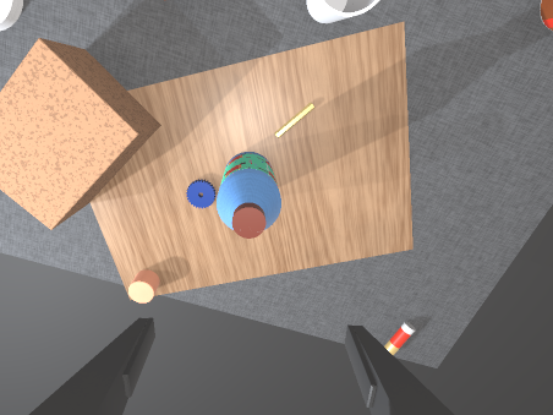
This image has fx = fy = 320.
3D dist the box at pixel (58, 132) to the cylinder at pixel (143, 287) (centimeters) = 23.9
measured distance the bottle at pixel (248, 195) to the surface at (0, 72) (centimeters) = 35.9
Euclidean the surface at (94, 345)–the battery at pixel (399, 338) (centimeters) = 127.8
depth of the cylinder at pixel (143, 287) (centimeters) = 44.3
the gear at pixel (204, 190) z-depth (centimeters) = 42.6
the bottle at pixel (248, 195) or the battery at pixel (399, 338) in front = bottle
